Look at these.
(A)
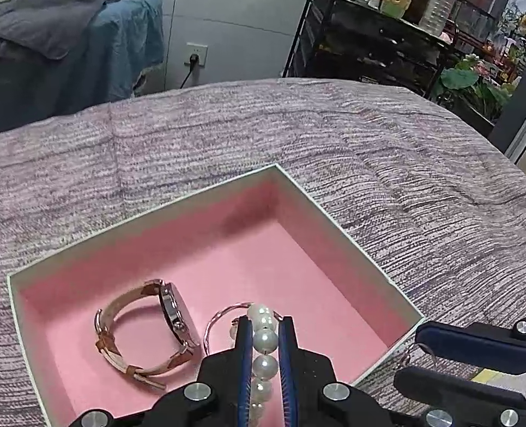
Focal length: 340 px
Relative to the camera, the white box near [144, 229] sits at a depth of 7.9 in.
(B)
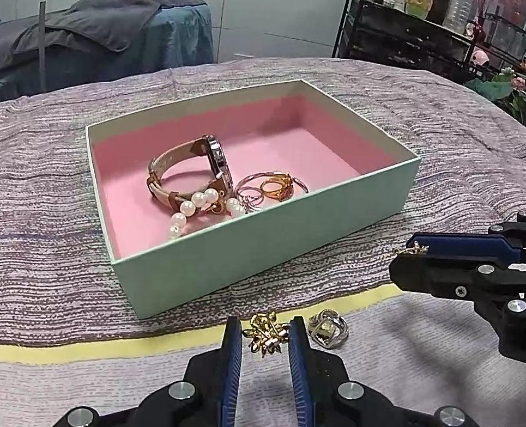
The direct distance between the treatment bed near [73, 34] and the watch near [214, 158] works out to 28.8 in.
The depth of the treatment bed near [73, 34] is 25.4 in.
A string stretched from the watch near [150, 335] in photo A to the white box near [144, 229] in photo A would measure 2.6 in.
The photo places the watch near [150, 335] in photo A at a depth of 7.5 in.
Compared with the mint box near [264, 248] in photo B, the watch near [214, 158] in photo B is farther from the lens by 1.7 in.
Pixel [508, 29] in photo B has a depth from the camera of 128.0 in.
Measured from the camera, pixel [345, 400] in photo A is 2.9 in away.
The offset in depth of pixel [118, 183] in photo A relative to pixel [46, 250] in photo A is 2.1 in.
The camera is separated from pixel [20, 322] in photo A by 5.3 in.
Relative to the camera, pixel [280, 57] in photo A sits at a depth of 49.2 in.
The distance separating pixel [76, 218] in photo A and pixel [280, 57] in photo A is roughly 47.6 in.
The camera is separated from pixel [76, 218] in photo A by 9.4 in.
